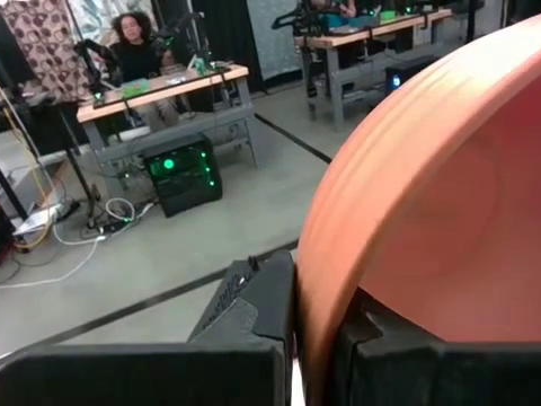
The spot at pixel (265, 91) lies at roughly 3.054 m from the camera.
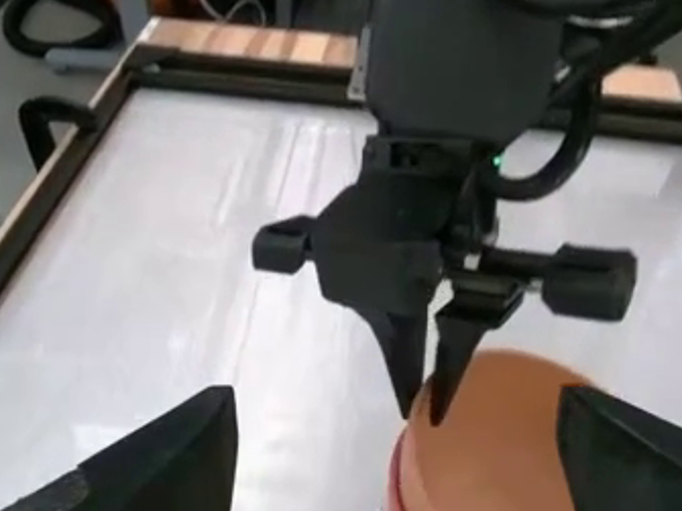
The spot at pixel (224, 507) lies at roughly 0.096 m from the camera.
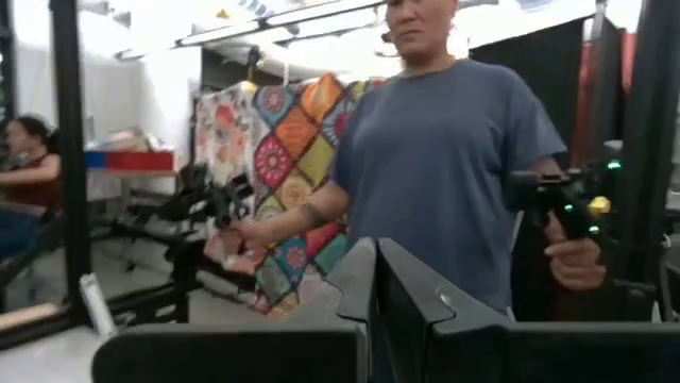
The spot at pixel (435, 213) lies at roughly 0.586 m from the camera.
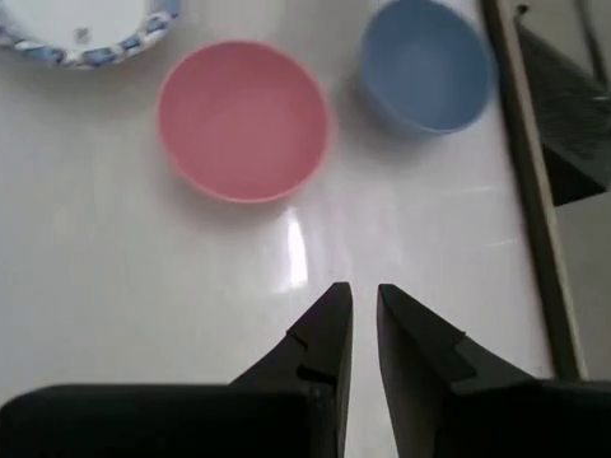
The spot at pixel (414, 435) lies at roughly 0.076 m from the camera.
